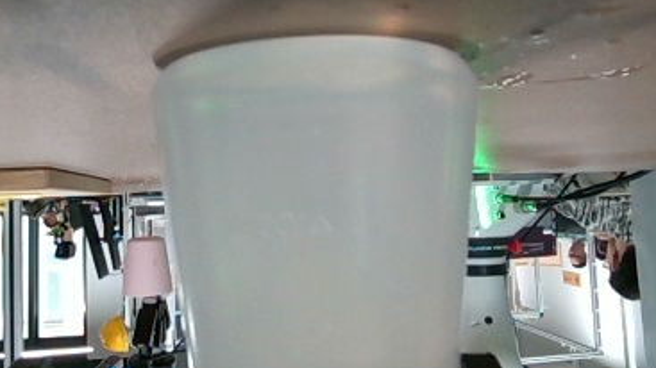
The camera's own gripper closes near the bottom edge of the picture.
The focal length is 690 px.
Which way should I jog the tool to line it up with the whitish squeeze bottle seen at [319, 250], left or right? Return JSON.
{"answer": "right"}
